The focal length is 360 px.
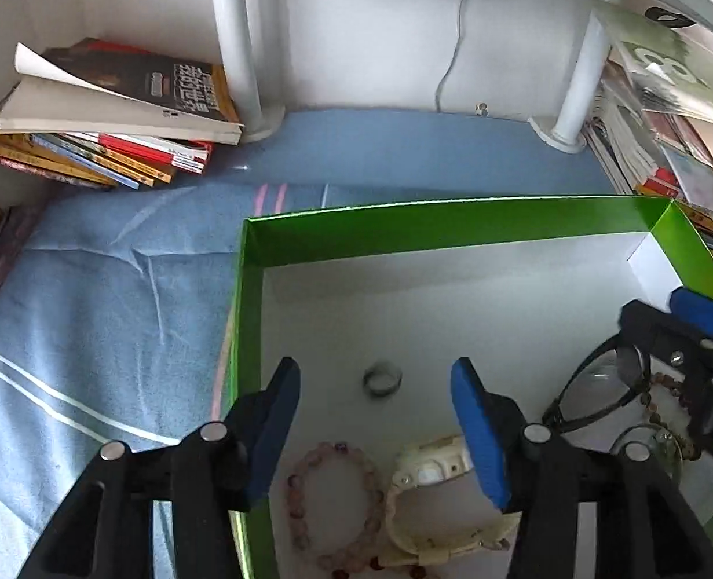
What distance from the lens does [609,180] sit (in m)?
0.293

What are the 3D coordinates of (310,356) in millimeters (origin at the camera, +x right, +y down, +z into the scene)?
(-25, 37, 192)

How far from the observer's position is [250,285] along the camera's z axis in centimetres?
14.7

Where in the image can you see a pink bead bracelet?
(335, 504)

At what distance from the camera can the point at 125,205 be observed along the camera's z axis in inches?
10.11

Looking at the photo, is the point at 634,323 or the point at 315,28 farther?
the point at 315,28

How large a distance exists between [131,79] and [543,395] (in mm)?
397

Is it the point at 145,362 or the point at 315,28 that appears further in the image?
the point at 315,28

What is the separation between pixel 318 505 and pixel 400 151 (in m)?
0.294

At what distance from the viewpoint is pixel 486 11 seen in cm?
27.0

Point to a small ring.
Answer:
(382, 377)

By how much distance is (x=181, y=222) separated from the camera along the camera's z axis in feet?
0.808

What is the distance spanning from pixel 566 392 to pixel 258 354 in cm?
16.7

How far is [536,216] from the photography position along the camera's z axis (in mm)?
169

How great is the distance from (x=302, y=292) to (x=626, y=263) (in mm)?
242

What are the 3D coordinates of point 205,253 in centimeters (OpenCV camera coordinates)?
(-10.5, -2.4, 23.2)

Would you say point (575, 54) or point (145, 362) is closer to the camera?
point (145, 362)

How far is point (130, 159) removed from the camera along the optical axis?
0.247 metres

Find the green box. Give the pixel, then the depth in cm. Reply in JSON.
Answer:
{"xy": [447, 223], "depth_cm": 16.8}

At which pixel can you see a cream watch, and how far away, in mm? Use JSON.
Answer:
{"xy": [431, 508], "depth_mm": 137}

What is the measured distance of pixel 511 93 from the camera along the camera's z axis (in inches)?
14.02
